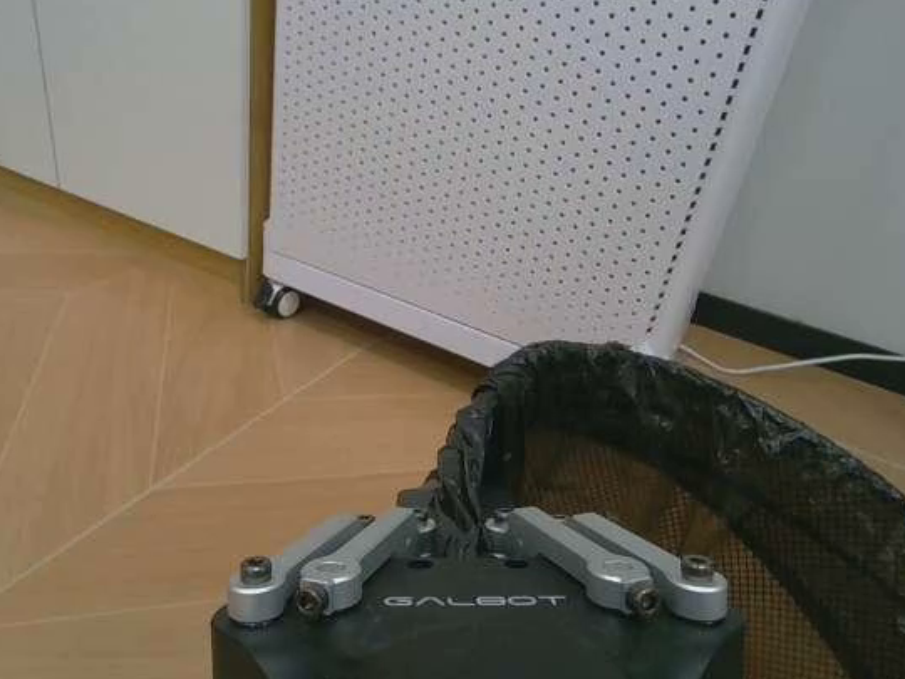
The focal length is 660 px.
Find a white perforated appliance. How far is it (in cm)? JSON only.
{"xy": [520, 121], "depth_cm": 68.1}
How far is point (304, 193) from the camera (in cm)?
86.1
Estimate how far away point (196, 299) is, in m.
0.983
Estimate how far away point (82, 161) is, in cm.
103.0
